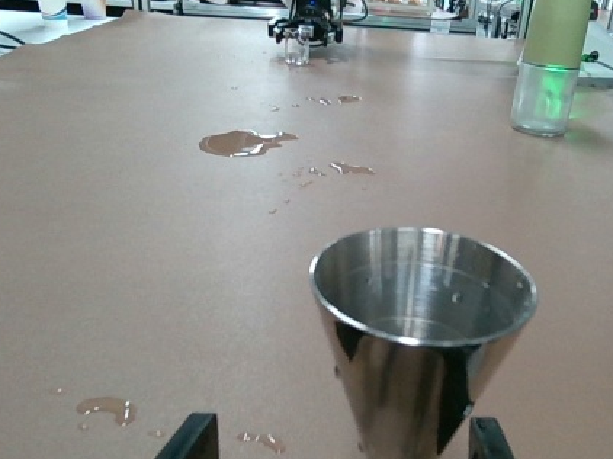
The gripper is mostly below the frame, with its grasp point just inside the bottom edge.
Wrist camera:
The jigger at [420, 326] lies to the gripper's right.
